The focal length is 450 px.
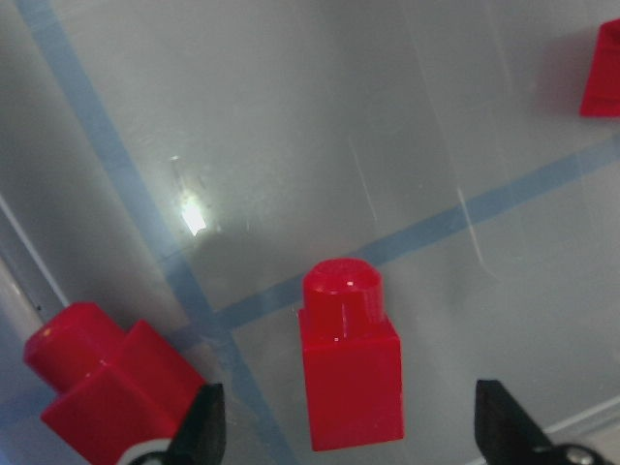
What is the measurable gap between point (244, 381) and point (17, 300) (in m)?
0.10

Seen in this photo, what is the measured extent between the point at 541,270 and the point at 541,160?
0.163 feet

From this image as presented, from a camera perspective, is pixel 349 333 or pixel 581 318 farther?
pixel 581 318

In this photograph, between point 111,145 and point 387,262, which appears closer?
point 111,145

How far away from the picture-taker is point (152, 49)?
16.4 centimetres

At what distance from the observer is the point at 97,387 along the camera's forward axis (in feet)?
0.50

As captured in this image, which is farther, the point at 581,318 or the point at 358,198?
the point at 581,318

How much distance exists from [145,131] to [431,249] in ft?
0.41

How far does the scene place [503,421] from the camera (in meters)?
0.12

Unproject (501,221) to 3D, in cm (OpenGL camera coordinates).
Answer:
(7.8, 0.4, -19.4)

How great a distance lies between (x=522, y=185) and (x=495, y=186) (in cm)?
1.2

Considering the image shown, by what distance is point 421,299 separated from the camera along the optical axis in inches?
7.92

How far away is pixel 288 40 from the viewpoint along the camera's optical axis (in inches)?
6.57

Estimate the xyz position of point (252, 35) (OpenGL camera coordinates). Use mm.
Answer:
(-24, 72, -166)

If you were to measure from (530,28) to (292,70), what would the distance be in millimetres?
92

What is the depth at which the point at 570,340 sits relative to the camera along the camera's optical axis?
21.3 cm

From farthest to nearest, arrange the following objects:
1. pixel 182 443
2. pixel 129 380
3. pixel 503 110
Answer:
pixel 503 110, pixel 129 380, pixel 182 443

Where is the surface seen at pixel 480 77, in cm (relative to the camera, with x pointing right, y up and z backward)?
(6.3, 6.0, -17.6)

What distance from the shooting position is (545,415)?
8.84 inches

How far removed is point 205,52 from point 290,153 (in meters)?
0.05

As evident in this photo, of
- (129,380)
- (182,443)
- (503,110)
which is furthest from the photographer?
(503,110)

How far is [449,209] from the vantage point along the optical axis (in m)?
0.19

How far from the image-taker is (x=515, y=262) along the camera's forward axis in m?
0.20
